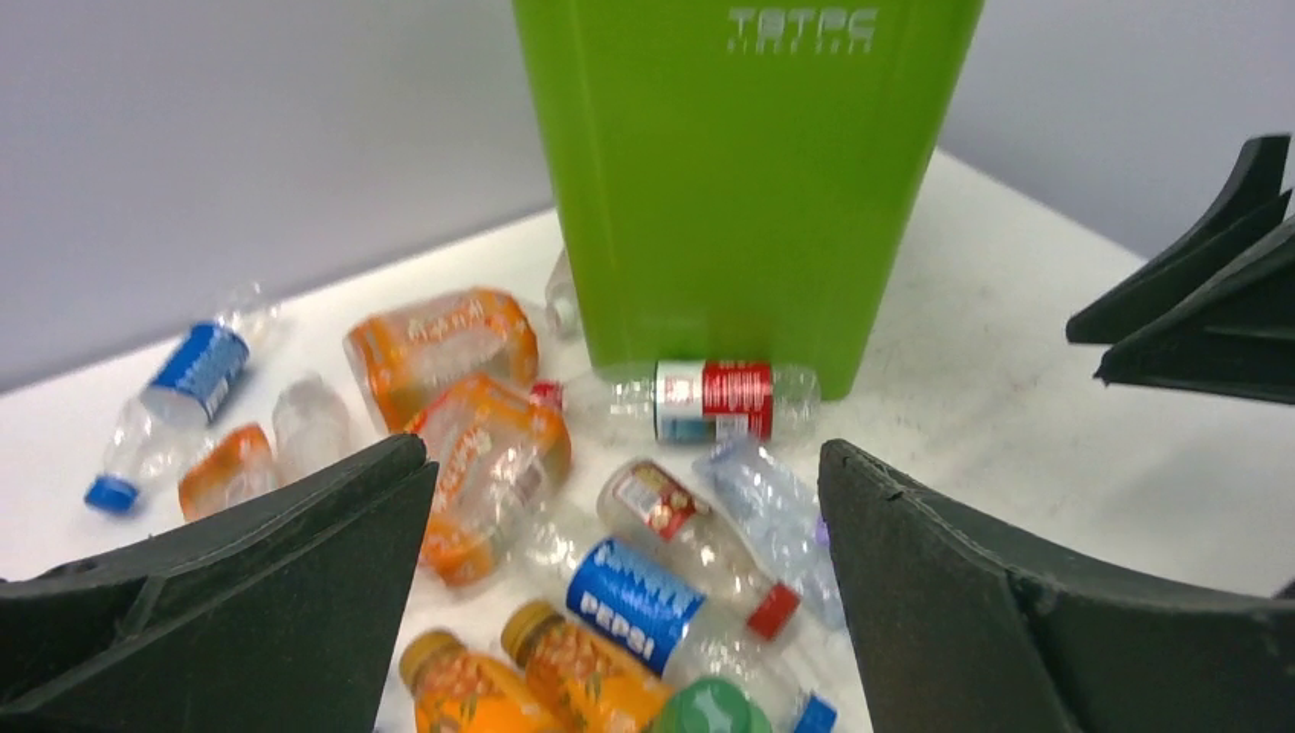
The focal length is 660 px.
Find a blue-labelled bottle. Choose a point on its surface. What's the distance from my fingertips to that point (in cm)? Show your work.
Where the fingertips would meet: pixel (621, 450), depth ~ 14.9 cm
Blue-labelled bottle: pixel (168, 413), depth ~ 54.8 cm
Ahead = object depth - fingertip depth = 54.8 - 14.9 = 39.9 cm
Right of the fingertips ~ -39.3 cm
Down from the fingertips ~ 1.5 cm
Total distance = sqrt(ahead**2 + right**2 + down**2) = sqrt(39.9**2 + (-39.3)**2 + 1.5**2) = 56.0 cm
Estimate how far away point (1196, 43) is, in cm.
62.3
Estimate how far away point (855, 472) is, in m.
0.122
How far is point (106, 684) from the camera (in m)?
0.062
